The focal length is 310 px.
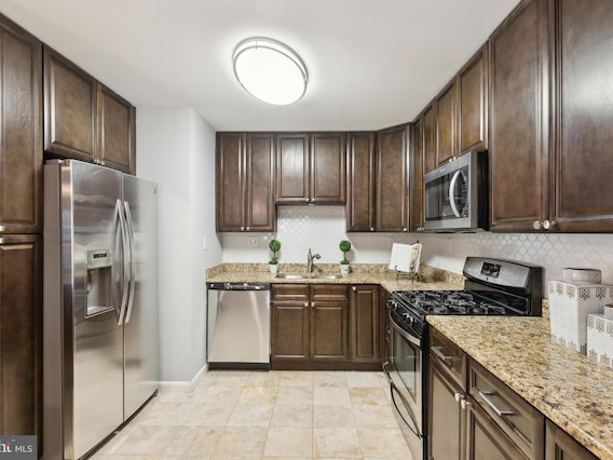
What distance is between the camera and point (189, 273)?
273cm

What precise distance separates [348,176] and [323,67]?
1454 mm

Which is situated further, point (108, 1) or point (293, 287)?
point (293, 287)

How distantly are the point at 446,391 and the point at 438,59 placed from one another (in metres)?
1.89

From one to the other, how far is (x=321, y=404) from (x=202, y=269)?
159 cm

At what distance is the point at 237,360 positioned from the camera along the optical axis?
3100mm

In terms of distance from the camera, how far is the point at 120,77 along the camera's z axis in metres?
2.19

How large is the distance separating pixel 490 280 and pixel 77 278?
2.53 meters

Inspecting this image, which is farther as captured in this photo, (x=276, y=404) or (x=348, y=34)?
(x=276, y=404)

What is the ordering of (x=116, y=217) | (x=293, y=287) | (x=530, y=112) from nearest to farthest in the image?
(x=530, y=112), (x=116, y=217), (x=293, y=287)

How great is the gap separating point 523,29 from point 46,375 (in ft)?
9.90

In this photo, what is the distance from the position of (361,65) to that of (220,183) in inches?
76.3

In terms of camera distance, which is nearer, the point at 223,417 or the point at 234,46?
the point at 234,46

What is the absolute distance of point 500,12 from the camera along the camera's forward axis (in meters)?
1.52

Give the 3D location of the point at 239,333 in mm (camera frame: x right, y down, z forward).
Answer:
(-664, 1018, 3096)

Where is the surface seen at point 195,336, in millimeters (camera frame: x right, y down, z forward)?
(-1005, 967, 2855)

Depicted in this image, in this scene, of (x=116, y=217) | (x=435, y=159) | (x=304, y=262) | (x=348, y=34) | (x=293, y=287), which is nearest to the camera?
(x=348, y=34)

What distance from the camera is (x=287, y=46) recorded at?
1.80 metres

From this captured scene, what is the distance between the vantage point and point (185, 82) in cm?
224

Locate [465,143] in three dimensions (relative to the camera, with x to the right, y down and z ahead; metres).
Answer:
(1.00, -0.55, 1.97)

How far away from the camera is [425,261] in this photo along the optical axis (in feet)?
11.3

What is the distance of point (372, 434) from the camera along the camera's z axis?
216 centimetres

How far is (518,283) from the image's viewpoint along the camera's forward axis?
181cm
